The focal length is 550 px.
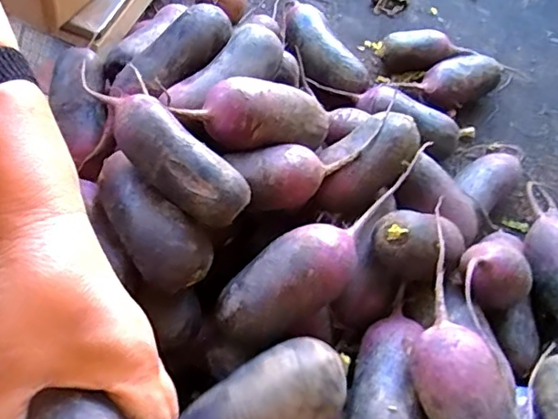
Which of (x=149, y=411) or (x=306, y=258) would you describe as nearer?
(x=149, y=411)

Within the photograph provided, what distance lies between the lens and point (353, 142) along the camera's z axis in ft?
1.757

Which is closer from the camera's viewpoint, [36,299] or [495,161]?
[36,299]

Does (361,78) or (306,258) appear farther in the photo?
(361,78)

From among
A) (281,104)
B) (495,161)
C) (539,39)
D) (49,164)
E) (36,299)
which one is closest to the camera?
(36,299)

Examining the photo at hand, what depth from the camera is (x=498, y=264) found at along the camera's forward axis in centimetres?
50.2

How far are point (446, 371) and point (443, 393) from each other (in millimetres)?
16

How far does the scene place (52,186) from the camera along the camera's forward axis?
250 mm

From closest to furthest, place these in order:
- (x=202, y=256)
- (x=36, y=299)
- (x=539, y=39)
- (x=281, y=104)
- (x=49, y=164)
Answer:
(x=36, y=299)
(x=49, y=164)
(x=202, y=256)
(x=281, y=104)
(x=539, y=39)

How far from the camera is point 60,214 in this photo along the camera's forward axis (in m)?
0.251

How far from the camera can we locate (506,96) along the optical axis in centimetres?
81.0

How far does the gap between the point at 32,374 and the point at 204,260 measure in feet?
0.748

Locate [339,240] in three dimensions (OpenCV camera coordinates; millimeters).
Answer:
(49, 24, 472)

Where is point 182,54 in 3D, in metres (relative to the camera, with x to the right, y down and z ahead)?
(-0.097, -0.156, 0.530)

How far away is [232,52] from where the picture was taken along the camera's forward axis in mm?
548

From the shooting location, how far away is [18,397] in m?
0.234

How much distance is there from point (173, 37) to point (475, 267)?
0.359m

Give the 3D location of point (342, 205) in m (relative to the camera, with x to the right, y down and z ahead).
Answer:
(0.059, -0.005, 0.543)

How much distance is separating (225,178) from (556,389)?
30.8 centimetres

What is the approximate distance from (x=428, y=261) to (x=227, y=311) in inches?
7.23

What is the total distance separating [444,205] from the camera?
1.922 feet

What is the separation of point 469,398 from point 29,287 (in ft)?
1.048

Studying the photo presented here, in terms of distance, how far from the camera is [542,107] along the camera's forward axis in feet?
2.683
